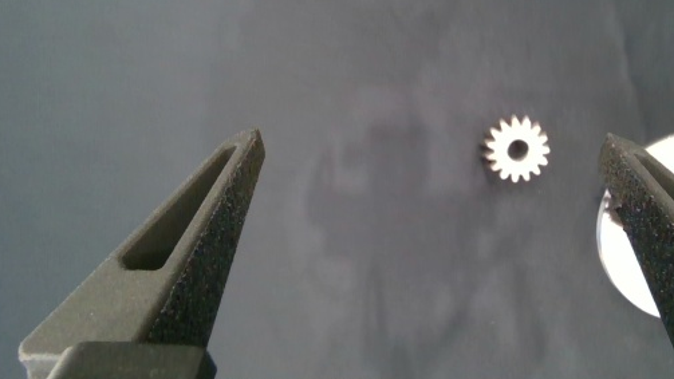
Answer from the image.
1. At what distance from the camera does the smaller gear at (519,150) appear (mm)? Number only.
294
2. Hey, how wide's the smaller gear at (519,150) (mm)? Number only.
43
